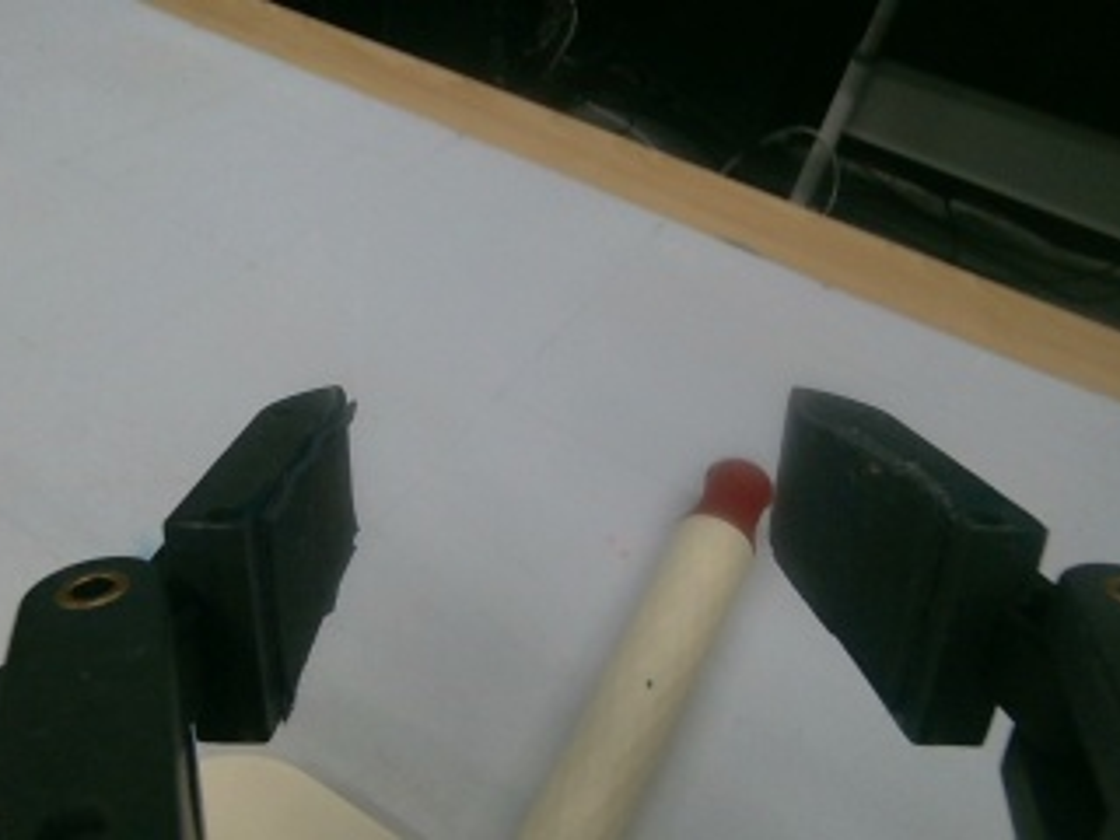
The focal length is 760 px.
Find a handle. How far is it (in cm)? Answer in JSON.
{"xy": [649, 659], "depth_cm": 19.7}
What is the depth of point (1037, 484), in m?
0.273
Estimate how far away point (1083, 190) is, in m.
1.368
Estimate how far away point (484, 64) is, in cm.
158.6
